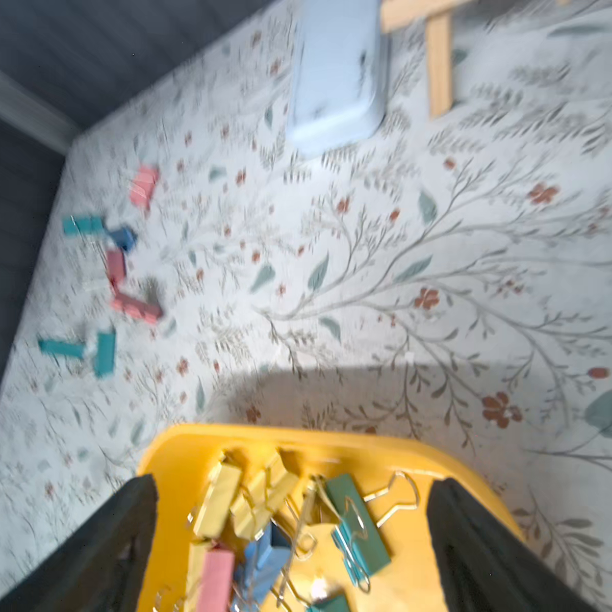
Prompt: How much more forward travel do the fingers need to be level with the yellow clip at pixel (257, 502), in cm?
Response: 9.1 cm.

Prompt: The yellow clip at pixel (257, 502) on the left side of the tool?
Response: Yes.

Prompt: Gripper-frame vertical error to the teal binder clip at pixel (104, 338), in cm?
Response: 14.5 cm down.

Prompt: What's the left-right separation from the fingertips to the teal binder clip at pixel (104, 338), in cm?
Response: 24.1 cm to the left.

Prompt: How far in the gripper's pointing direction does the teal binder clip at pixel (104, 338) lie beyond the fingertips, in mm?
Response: 299 mm.

